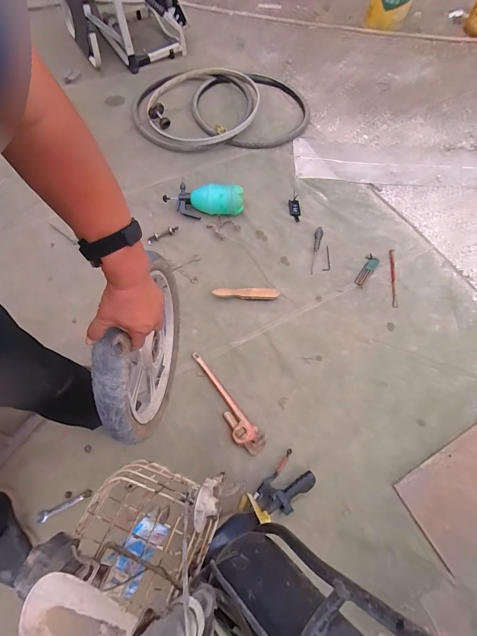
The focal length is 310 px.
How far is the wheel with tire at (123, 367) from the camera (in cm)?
63.4
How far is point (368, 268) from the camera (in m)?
1.28
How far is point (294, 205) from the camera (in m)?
1.42
